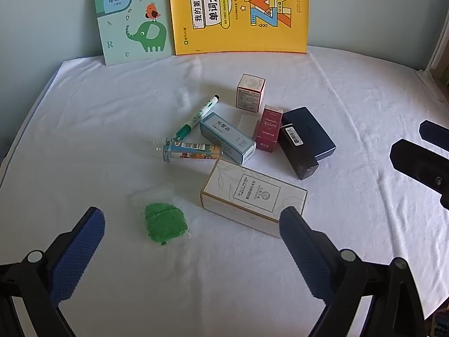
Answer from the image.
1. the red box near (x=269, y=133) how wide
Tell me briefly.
Just about 3.2cm.
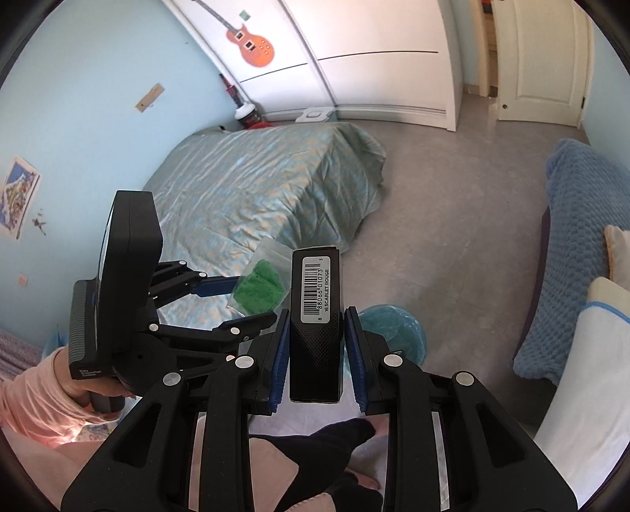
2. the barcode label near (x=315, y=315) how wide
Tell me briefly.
Just about 1.5cm.
